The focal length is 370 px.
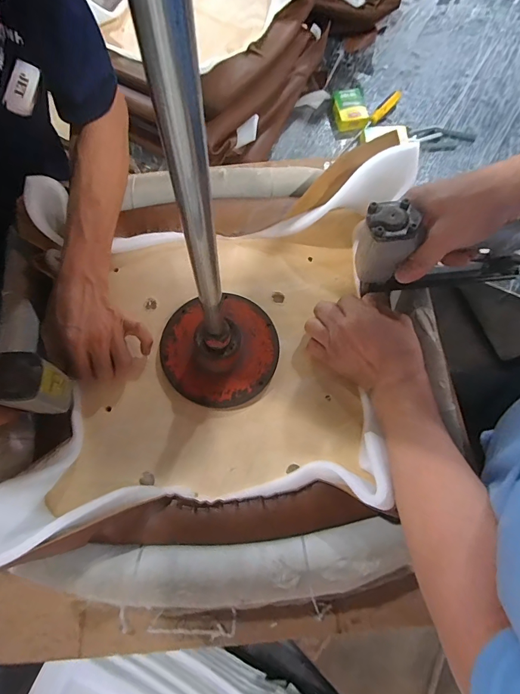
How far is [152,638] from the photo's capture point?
16.08 inches

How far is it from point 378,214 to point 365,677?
1300 millimetres

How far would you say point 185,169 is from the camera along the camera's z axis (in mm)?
172

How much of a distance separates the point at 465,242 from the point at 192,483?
37.4 centimetres

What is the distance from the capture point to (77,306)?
1.344 ft

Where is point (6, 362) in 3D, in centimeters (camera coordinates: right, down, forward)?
(-22.4, 1.4, 30.8)

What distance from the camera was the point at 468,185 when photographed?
14.05 inches

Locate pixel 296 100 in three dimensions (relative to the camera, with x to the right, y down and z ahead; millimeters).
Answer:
(92, -666, 1006)

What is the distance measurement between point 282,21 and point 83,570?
1.120m

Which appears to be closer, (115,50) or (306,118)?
(115,50)

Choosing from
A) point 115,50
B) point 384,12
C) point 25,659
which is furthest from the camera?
point 384,12

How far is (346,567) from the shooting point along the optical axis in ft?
1.273

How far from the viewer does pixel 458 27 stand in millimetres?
1178

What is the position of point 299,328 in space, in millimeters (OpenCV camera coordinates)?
(48, -25, 490)

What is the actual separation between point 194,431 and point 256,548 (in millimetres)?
141

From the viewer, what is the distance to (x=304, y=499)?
0.422 metres

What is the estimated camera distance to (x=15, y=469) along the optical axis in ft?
1.290

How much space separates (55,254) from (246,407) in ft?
1.074

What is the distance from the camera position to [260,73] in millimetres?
844

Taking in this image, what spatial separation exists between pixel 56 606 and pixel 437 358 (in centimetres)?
53.3

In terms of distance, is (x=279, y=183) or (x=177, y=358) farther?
(x=279, y=183)

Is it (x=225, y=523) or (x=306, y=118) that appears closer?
(x=225, y=523)

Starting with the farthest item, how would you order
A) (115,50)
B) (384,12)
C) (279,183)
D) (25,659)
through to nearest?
(384,12)
(115,50)
(279,183)
(25,659)
